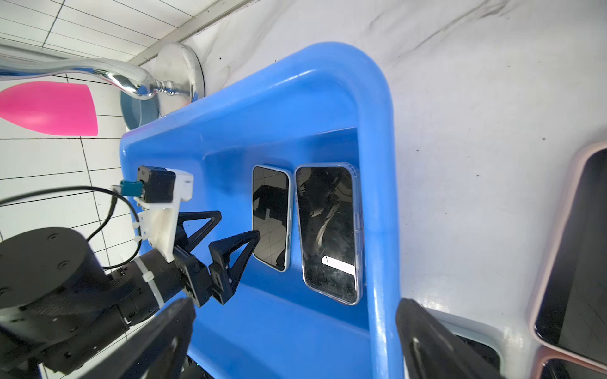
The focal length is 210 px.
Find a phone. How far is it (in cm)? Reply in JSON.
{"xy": [329, 213], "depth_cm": 24.1}
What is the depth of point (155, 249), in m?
0.218
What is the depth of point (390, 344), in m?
0.125
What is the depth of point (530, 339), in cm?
18.3
